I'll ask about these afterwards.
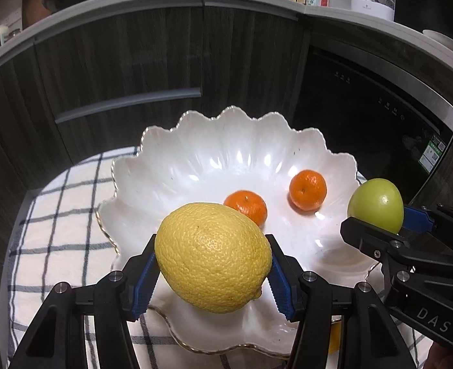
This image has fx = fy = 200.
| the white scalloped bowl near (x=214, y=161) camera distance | 27 cm |
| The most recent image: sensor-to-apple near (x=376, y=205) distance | 10 cm |
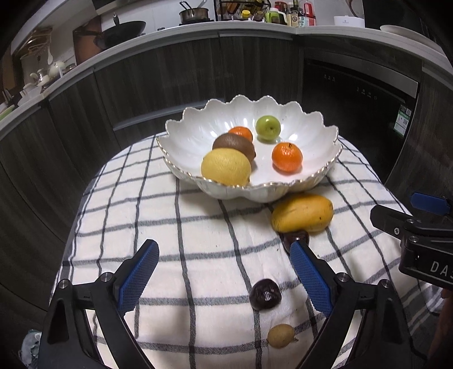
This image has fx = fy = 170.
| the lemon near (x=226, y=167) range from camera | 19 cm |
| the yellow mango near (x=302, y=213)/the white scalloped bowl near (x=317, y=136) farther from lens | the white scalloped bowl |
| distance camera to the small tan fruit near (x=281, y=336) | 10 cm |
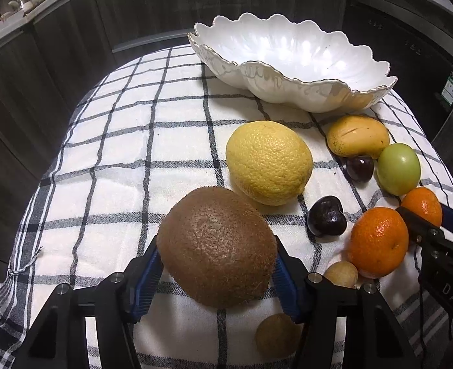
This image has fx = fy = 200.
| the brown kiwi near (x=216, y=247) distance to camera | 8 cm |
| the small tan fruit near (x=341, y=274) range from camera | 10 cm |
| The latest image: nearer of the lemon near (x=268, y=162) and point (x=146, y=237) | the lemon near (x=268, y=162) |
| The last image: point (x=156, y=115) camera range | 20 cm |
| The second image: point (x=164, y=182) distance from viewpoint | 27 cm |
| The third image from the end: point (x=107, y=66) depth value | 48 cm |
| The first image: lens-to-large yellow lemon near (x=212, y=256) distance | 7 cm |
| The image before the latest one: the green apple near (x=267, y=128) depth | 30 cm |
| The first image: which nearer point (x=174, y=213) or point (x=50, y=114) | point (x=174, y=213) |
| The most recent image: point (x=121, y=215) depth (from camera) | 14 cm |
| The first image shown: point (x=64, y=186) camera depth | 24 cm |
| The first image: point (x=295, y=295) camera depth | 7 cm |
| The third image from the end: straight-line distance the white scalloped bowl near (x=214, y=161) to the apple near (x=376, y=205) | 21 cm |
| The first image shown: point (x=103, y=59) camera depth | 46 cm |
